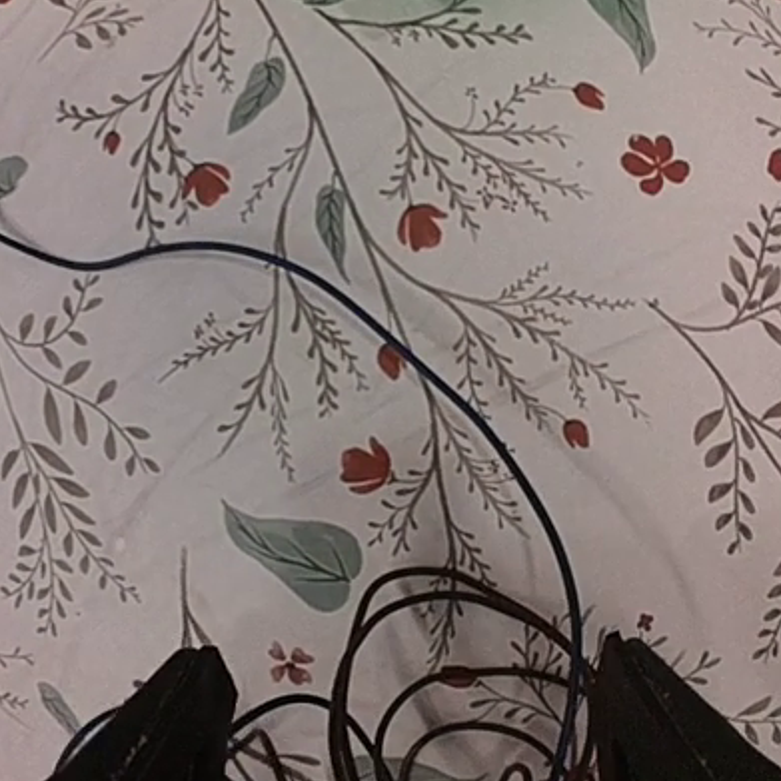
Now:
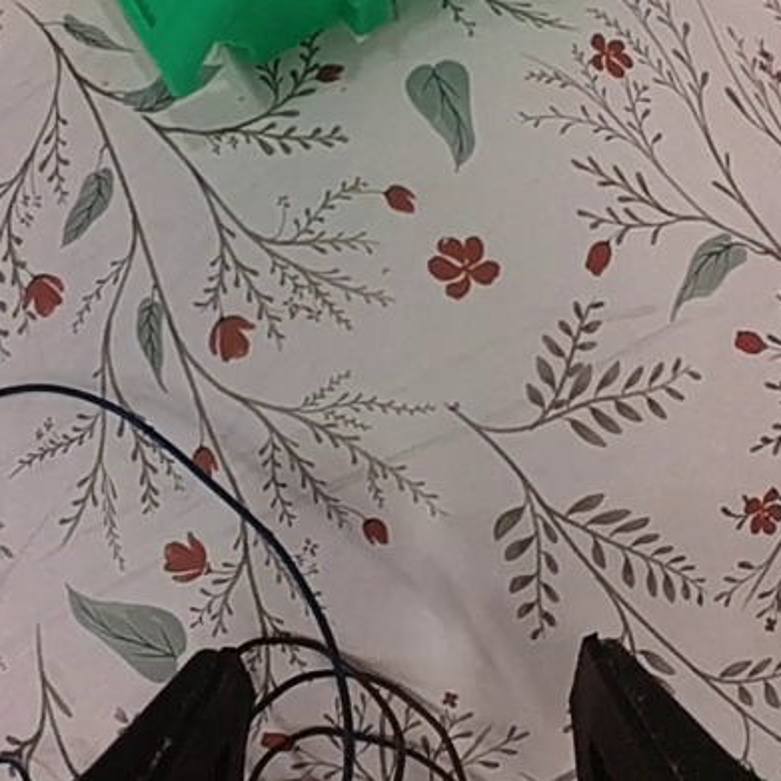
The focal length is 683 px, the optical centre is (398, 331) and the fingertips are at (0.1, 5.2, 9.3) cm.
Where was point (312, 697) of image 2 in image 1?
[502, 623]
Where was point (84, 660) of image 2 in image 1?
[238, 587]
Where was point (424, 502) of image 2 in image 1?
[626, 402]
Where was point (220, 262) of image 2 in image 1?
[407, 150]
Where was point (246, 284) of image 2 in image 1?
[436, 173]
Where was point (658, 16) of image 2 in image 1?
out of view
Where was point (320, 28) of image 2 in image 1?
out of view
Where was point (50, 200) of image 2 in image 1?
[214, 89]
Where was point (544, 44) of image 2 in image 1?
out of view
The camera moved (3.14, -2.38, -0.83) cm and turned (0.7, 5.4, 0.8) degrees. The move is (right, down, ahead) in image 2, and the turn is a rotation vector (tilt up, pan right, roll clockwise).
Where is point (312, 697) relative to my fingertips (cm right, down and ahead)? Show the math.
In image 1: (502, 623)
Lens distortion: too large to triangulate
Depth by eye ≈ 15.1 cm
Right of the camera ≈ -2.1 cm
Down from the camera ≈ 9.0 cm
From the fingertips = (right, down, depth) - fingertips = (-2.1, 9.0, 15.1) - (0.1, 5.2, 9.3) = (-2.2, 3.8, 5.8) cm
Between the fingers? no
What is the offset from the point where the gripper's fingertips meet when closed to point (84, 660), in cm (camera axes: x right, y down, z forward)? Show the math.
In image 1: (238, 587)
Lens distortion: too large to triangulate
Depth by eye ≈ 14.8 cm
Right of the camera ≈ -8.0 cm
Down from the camera ≈ 8.4 cm
From the fingertips = (right, down, depth) - fingertips = (-8.0, 8.4, 14.8) - (0.1, 5.2, 9.3) = (-8.1, 3.2, 5.5) cm
Between the fingers? no
